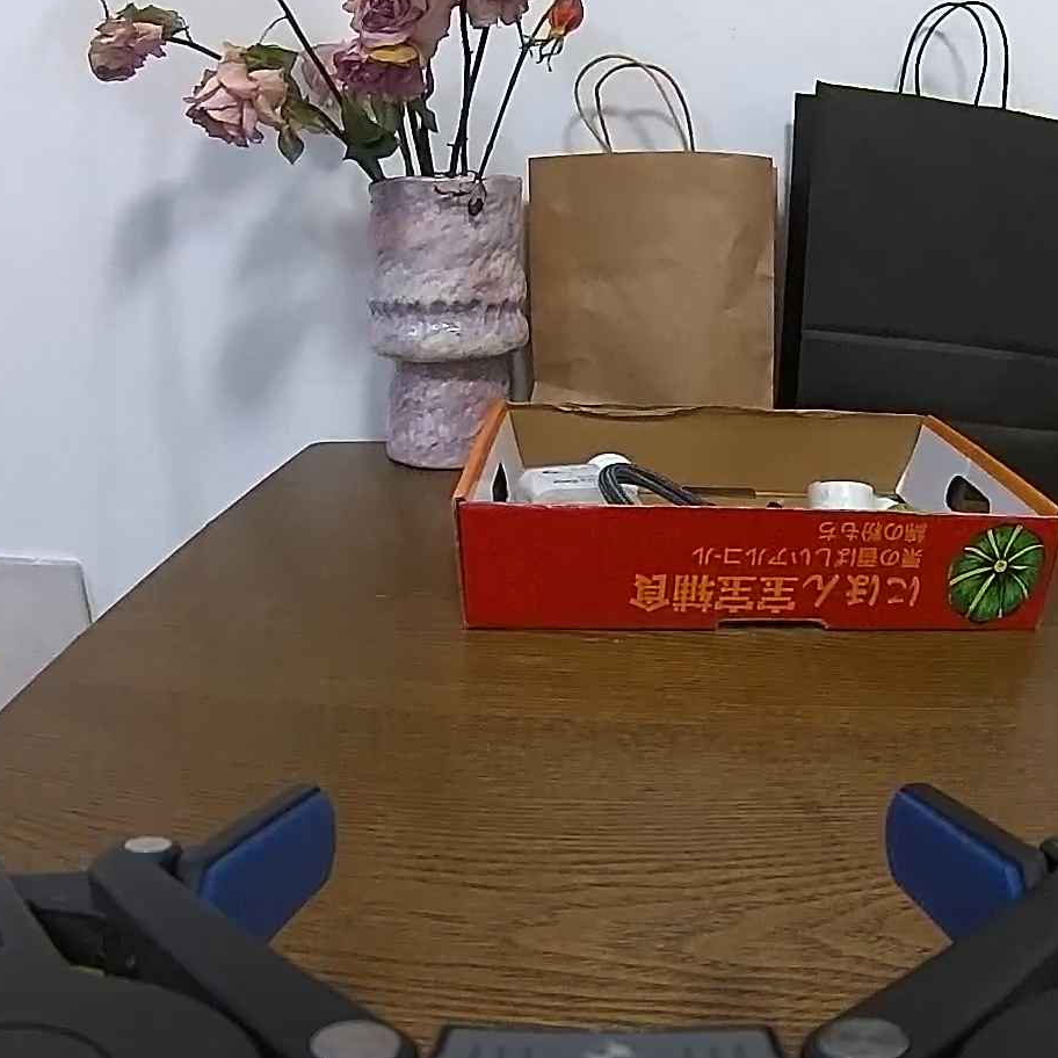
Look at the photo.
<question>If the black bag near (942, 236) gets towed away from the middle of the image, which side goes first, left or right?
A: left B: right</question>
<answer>B: right</answer>
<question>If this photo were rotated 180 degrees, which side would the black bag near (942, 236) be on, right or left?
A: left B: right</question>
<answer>A: left</answer>
